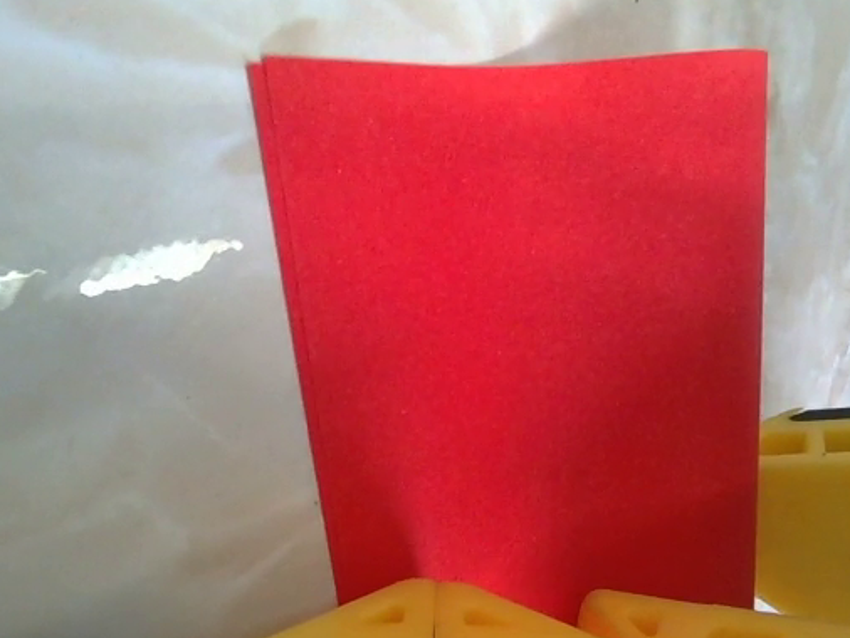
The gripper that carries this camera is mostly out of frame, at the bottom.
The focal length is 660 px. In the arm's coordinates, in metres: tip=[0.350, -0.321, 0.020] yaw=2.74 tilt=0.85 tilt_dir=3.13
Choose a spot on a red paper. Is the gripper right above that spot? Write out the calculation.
Red paper: at (521, 249)
Going straight down, the gripper lands at: (436, 614)
Error right in the picture ≈ 0.017 m
Error up in the picture ≈ 0.052 m
Picture right, in the arm's axes = (cos(yaw), sin(yaw)) = (cos(2.74), sin(2.74)) = (-0.920, 0.391)
Picture up, in the arm's axes = (-sin(yaw), cos(yaw)) = (-0.391, -0.920)
Move = error right × picture right + error up × picture up = 0.017 × (-0.920, 0.391) + 0.052 × (-0.391, -0.920) = (-0.036, -0.041) m
Goal = tip + move = (0.350, -0.321) + (-0.036, -0.041) = (0.314, -0.362) m
Length of the move = √((-0.036)² + (-0.041)²) = 0.055 m
Lined up (within 0.02 m)? 0.055 ≥ 0.02, so no
